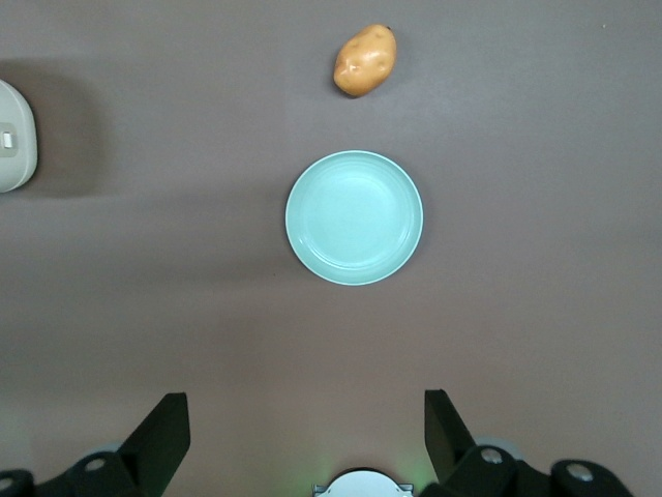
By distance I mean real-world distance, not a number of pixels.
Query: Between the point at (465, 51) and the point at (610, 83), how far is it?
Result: Approximately 20.8 cm
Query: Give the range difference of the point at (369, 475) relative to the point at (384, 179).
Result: Approximately 13.4 cm
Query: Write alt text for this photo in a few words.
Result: Potato and turquoise plate on a grey surface
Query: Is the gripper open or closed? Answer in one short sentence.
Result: The gripper is open, with its two dark fingers spread apart.
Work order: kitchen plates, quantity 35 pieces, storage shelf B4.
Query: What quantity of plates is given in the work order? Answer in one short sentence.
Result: The work order gives a quantity of 35 pieces.
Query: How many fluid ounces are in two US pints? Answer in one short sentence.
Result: Two US pints are 32 US fluid ounces.
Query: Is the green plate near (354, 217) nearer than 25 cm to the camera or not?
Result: Nope
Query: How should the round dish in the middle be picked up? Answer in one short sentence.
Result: Grip it gently by the rim and keep it level.
